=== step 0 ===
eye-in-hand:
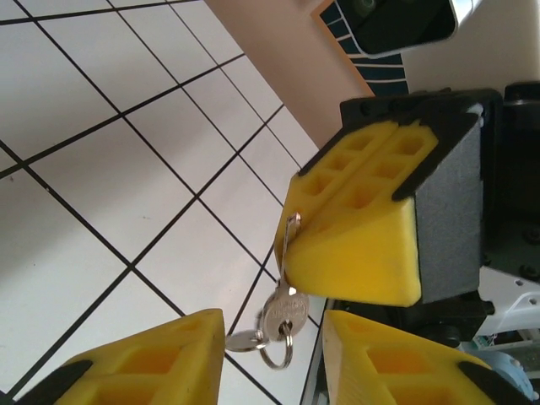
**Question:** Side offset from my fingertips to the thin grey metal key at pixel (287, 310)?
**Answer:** The side offset from the fingertips to the thin grey metal key at pixel (287, 310) works out to 0.4 cm right.

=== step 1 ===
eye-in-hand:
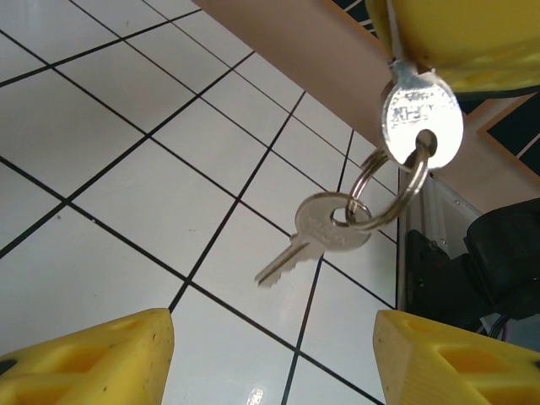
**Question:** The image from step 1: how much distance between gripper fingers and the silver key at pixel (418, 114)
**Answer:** Distance from the claw tips to the silver key at pixel (418, 114) is estimated at 6.6 cm.

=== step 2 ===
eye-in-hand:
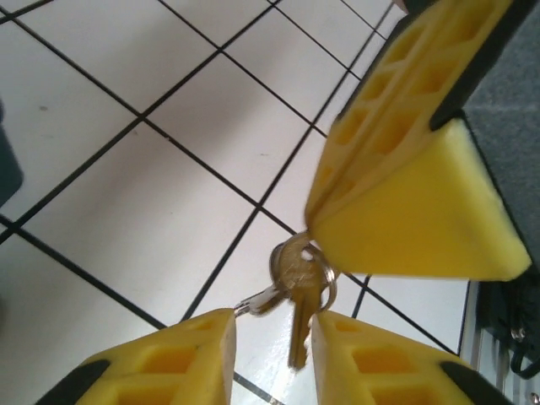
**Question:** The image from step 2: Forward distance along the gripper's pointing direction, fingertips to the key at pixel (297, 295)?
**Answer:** Ignoring sideways offset, the key at pixel (297, 295) is ahead of the fingertips along the gripper's pointing direction by 0.6 cm.

